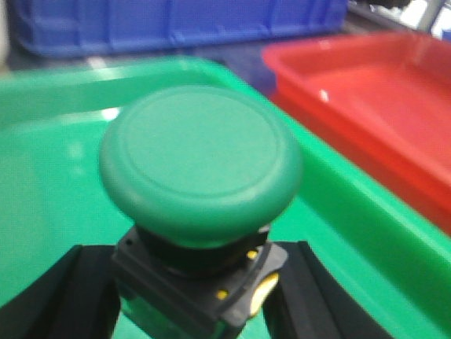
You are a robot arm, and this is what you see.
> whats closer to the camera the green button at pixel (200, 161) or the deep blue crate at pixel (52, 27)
In this photo, of the green button at pixel (200, 161) and the deep blue crate at pixel (52, 27), the one closer to the camera is the green button.
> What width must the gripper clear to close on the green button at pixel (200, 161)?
The real-world width of the green button at pixel (200, 161) is close to 39 mm.
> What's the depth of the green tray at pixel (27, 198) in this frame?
In camera coordinates, the green tray at pixel (27, 198) has a depth of 218 mm.
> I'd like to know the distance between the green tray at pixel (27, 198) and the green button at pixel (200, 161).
Straight-line distance, the green tray at pixel (27, 198) to the green button at pixel (200, 161): 171 mm.
